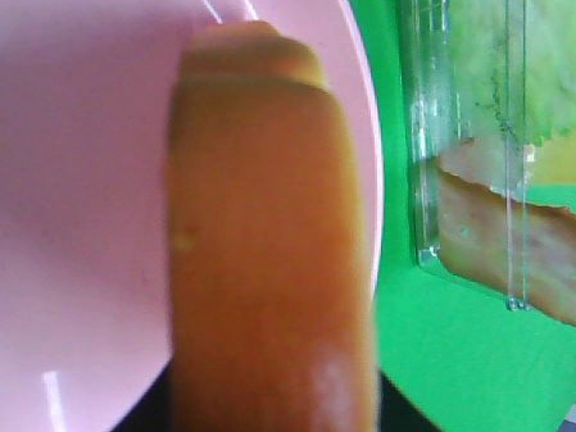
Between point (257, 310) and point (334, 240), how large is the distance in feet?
0.03

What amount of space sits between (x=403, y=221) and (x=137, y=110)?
0.503 ft

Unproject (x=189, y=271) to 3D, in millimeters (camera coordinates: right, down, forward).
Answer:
(-10, 5, 61)

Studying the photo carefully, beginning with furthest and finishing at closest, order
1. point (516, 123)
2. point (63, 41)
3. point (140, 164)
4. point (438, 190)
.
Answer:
point (438, 190) → point (516, 123) → point (140, 164) → point (63, 41)

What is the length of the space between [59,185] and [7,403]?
51mm

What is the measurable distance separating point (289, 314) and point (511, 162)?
200 mm

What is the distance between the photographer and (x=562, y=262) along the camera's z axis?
0.780 feet

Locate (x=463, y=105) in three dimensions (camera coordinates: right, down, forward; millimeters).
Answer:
(69, -44, 253)

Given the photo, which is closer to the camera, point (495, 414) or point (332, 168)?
point (332, 168)

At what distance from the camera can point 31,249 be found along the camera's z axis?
14.2cm

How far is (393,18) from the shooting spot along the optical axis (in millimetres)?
248

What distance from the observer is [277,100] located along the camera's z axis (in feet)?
0.22

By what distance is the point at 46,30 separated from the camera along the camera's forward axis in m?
0.13

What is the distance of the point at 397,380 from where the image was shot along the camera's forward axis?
296 mm

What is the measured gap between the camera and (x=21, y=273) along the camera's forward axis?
0.462ft

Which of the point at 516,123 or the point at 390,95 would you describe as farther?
the point at 390,95

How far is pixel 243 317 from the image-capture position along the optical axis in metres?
0.06

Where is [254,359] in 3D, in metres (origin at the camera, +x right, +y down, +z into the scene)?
(-0.003, 0.014, 0.060)

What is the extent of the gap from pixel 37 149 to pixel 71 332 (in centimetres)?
4.6

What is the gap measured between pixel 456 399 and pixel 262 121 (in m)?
0.32

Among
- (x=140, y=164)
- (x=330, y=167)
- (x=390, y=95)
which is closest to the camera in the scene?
(x=330, y=167)

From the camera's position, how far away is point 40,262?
0.14 m

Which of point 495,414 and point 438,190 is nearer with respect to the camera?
point 438,190
